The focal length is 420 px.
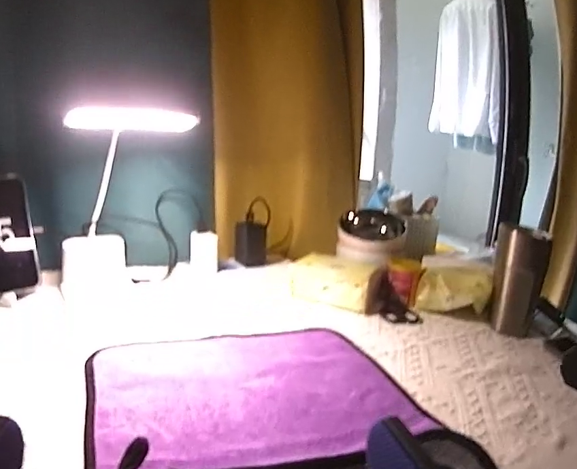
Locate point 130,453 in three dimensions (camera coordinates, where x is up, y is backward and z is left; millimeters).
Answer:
(-132, -215, 92)

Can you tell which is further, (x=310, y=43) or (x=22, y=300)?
(x=310, y=43)

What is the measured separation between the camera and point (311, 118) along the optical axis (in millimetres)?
672

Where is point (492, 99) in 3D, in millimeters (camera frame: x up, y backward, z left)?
(660, -1741, -987)

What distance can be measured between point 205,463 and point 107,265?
1.241ft

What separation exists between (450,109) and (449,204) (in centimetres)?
88.3

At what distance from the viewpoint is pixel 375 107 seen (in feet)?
8.158

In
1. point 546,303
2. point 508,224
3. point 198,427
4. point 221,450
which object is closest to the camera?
point 221,450

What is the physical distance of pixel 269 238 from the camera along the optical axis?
734mm

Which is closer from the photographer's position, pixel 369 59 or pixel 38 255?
pixel 38 255

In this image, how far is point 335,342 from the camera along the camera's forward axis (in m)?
0.477

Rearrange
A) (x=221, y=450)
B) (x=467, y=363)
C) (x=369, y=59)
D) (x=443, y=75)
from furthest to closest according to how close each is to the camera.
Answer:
(x=369, y=59)
(x=443, y=75)
(x=467, y=363)
(x=221, y=450)

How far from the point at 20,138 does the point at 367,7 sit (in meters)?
2.412

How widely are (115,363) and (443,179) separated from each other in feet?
8.849

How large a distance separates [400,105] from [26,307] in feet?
8.133

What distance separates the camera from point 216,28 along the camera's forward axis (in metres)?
0.604

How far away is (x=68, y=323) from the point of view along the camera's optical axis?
444 millimetres

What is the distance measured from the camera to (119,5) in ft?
1.687

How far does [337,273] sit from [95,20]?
0.507 m

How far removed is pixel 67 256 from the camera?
1.720 feet

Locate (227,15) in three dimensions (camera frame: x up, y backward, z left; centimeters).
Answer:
(35.8, -60.6, 7.8)

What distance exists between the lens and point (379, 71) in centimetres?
242.1

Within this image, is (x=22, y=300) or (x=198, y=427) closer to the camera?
(x=198, y=427)
